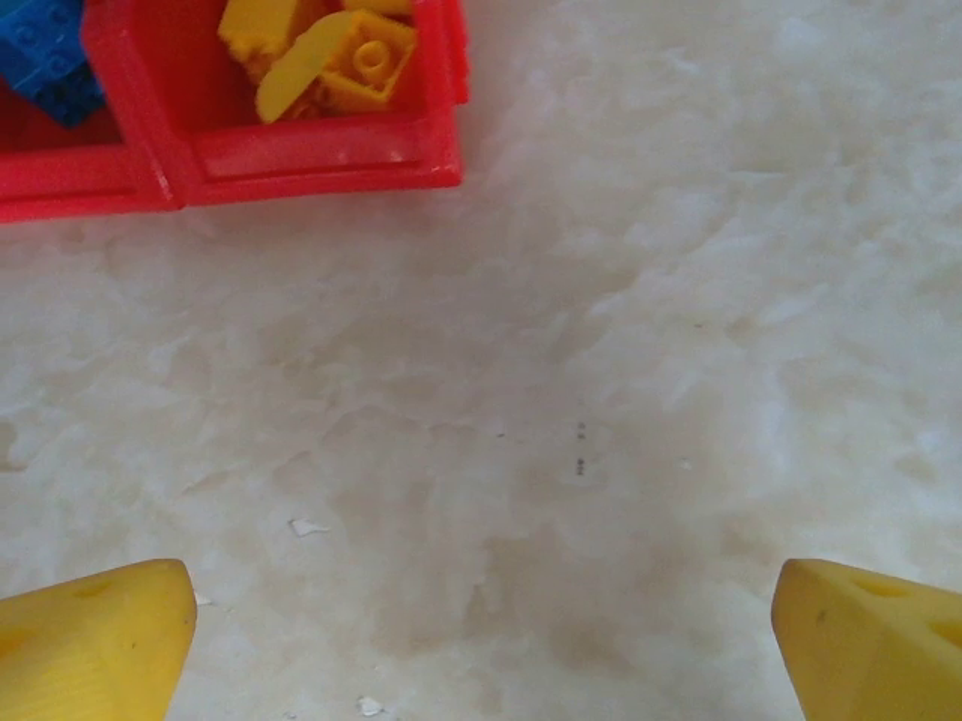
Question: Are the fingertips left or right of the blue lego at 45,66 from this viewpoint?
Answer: right

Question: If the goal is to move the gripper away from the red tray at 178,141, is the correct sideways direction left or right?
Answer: right

